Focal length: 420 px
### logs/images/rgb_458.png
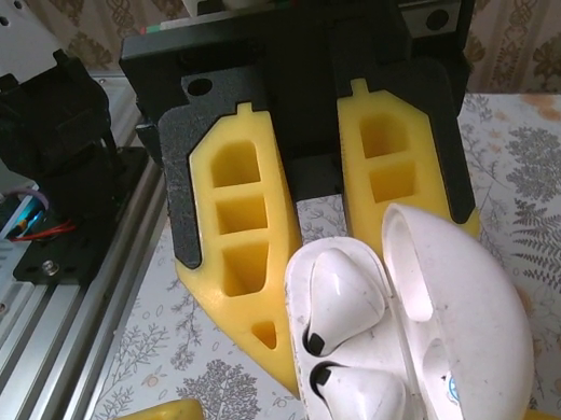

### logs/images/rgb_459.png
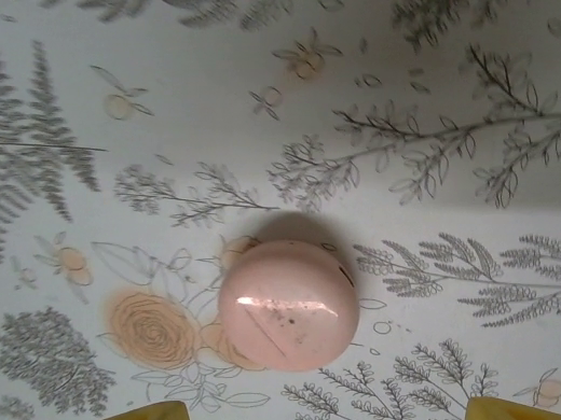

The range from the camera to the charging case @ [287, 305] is 14 cm.
